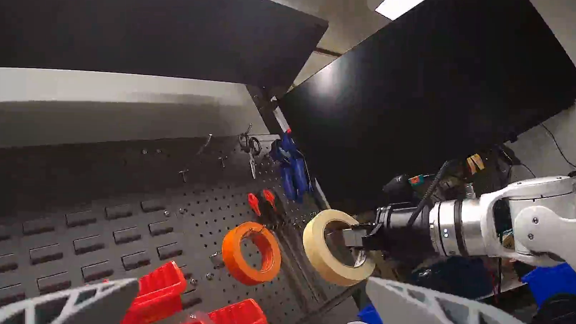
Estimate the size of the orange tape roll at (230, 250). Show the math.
True size ≈ 11.8 cm
Edge pixels: (243, 222), (258, 284)
Size in pixels = √((258 - 243)² + (284 - 222)²) = 64 px
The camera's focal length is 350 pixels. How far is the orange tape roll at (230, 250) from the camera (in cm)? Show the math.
Depth = focal length · true size / size in pixels = 350 · 11.8 / 64 = 64.5 cm
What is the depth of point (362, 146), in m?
0.802
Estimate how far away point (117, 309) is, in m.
0.096
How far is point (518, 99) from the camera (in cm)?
64.1
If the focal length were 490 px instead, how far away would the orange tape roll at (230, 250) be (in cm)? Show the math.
Depth = focal length · true size / size in pixels = 490 · 11.8 / 64 = 90.3 cm
